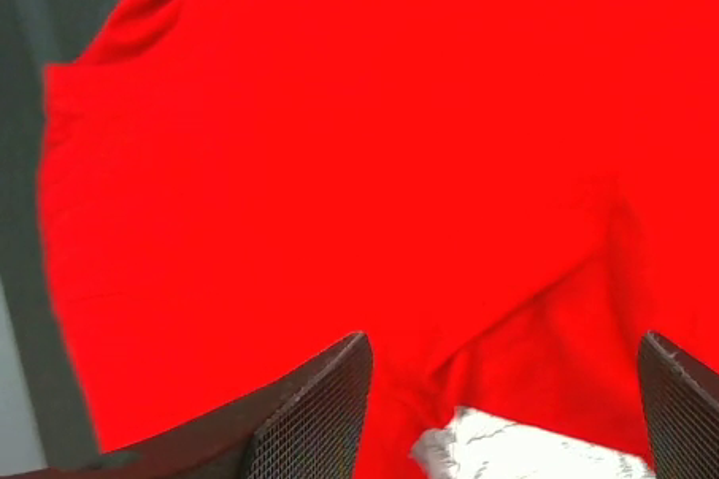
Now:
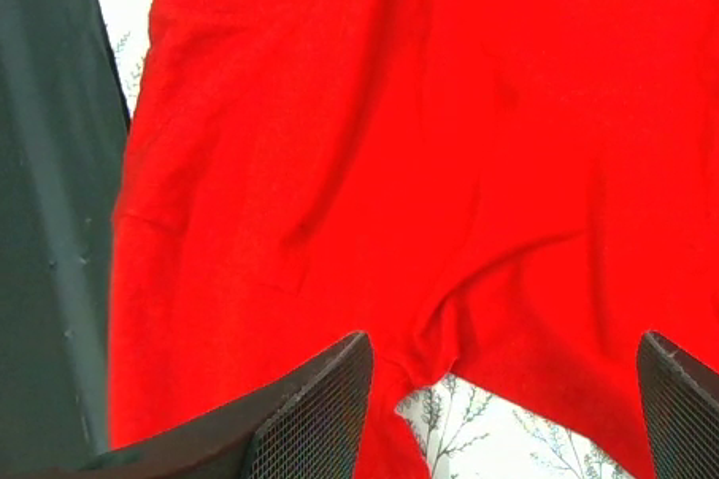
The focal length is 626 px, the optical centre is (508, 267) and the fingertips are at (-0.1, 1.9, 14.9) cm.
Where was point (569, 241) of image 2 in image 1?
[589, 271]
